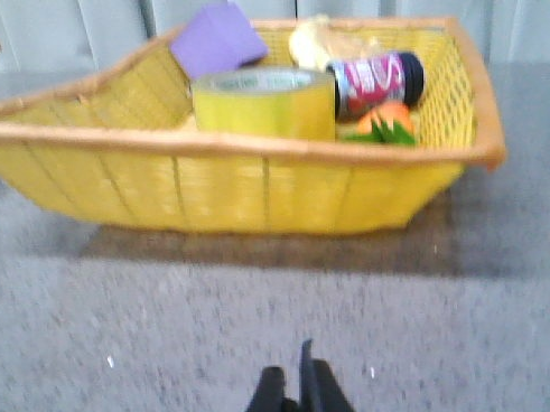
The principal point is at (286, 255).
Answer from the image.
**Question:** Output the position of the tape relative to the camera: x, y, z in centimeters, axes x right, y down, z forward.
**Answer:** (-1.6, -10.8, 38.6)

